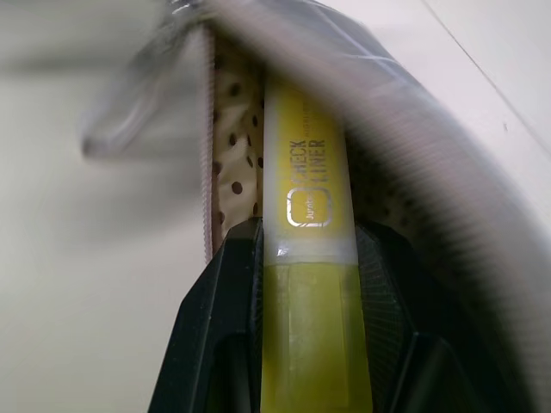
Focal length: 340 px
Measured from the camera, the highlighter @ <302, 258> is 3.3 inches away.
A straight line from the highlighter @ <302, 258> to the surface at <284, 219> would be 0.5 inches long.
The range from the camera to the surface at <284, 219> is 3.6 inches.
